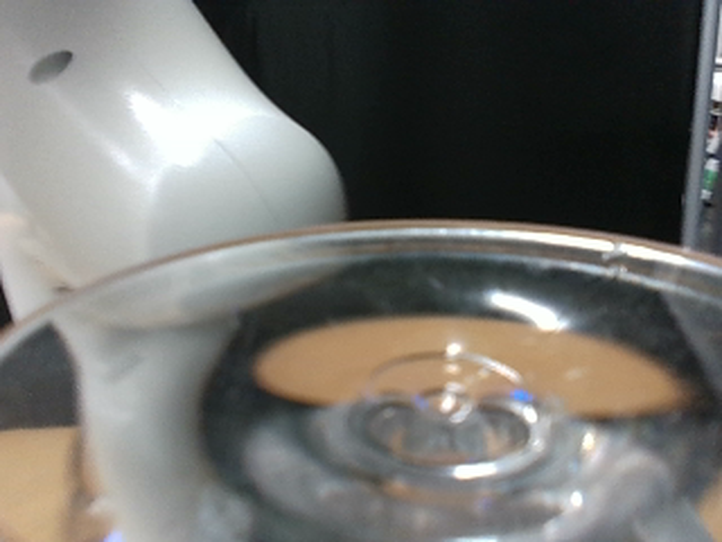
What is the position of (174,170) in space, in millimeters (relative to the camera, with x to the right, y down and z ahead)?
(-84, -42, 295)

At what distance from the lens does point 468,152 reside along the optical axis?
2.185 ft

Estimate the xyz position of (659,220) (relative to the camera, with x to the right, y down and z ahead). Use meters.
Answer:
(0.292, -0.050, 0.707)

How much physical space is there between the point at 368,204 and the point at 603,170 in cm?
23.4

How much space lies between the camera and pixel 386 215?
0.683m

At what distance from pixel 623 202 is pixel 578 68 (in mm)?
143

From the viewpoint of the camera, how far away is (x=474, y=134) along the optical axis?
2.165ft

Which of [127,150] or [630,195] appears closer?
[127,150]

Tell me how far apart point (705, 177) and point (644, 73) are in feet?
0.388

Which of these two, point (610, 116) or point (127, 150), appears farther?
point (610, 116)

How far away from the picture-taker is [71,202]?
300 millimetres

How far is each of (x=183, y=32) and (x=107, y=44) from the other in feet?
0.106

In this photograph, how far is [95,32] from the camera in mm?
290

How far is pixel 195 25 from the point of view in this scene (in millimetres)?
309

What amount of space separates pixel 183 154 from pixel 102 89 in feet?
0.141

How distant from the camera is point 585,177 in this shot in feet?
2.247

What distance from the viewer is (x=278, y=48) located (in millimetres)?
609

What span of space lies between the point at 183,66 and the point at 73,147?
2.30 inches

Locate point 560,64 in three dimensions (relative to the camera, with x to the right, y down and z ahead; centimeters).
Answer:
(17.4, -19.0, 64.3)

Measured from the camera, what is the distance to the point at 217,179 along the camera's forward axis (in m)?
0.301

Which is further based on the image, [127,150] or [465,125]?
[465,125]
